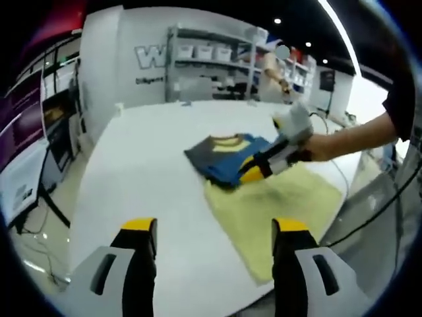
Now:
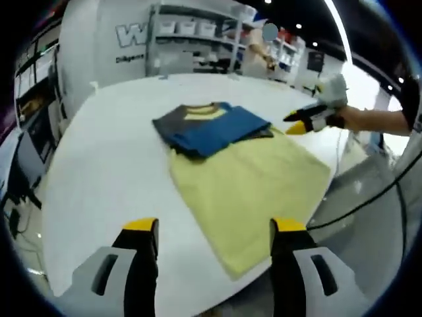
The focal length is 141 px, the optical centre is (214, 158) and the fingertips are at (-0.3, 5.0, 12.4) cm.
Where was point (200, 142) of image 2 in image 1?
[231, 174]
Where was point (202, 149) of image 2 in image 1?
[233, 180]
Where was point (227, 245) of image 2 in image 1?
[254, 257]
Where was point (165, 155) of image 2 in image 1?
[200, 185]
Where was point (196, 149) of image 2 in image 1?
[230, 181]
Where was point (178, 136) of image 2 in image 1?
[211, 168]
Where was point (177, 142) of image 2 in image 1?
[212, 174]
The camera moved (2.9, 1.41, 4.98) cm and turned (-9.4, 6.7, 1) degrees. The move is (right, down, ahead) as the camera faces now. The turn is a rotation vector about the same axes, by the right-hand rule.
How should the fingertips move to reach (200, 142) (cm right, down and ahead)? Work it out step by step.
Match in image 1: (231, 174)
Lens distortion: small
With the camera's turn undone = (231, 174) rotated by (9.4, -6.7, -1) degrees = (214, 151)
Shift in x = 214 − 200 = 14 px
Pixels from centre = 214 − 214 = 0 px
Depth = (focal length × move right − pixels from centre × move ahead) ÷ shift = (141 × 2.9 − 0 × 4.98) ÷ 14 = (408.9 − 0) ÷ 14 = 408.9 ÷ 14 = 29.2 cm
Right of the camera = (x − centre x) × depth ÷ focal length = (200 − 214) × 29.2 ÷ 141 = -2.9 cm
Down from the camera = (y − centre y) × depth ÷ focal length = (142 − 158) × 29.2 ÷ 141 = -3.3 cm
Offset = (right, down, depth) − fingertips = (-2.9, -3.3, 29.2) − (-0.3, 5.0, 12.4) = (-2.6, -8.3, 16.8) cm
Is that point where the fingertips would close? no
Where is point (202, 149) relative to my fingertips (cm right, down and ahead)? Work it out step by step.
Match in image 1: (233, 180)
Lens distortion: too large to triangulate
Depth by eye ≈ 27.9 cm
Right of the camera = (x − centre x) × depth ÷ focal length = (202 − 214) × 27.9 ÷ 141 = -2.4 cm
Down from the camera = (y − centre y) × depth ÷ focal length = (149 − 158) × 27.9 ÷ 141 = -1.8 cm
Offset = (right, down, depth) − fingertips = (-2.4, -1.8, 27.9) − (-0.3, 5.0, 12.4) = (-2.1, -6.8, 15.5) cm
Is that point where the fingertips would close? no
